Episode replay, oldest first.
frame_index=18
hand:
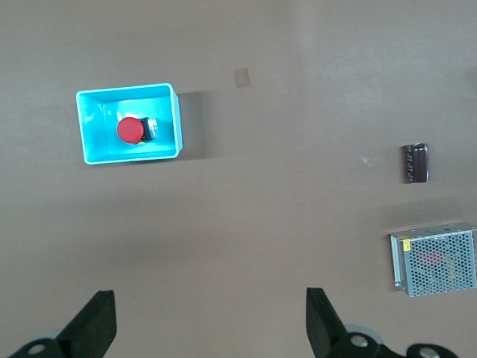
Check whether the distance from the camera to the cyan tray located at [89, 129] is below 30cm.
No
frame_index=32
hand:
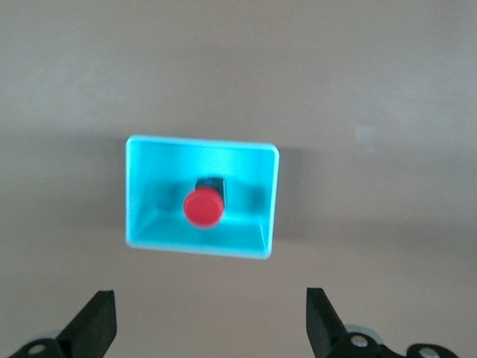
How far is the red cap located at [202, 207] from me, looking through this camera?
30.2cm
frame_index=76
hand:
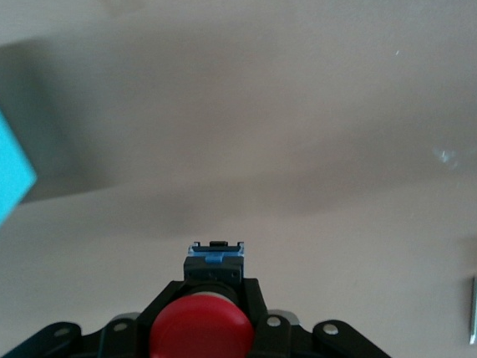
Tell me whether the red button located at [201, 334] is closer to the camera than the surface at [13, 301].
Yes
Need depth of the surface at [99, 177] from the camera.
24.3cm
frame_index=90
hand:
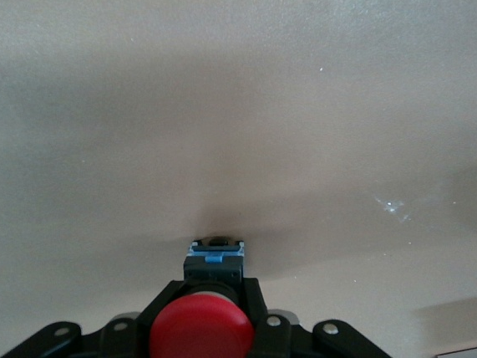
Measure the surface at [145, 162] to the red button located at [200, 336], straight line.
8.8cm
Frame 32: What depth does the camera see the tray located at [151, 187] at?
36.2cm
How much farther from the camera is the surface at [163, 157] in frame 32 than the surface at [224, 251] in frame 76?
20.9cm
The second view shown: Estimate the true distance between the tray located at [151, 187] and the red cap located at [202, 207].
8.9cm
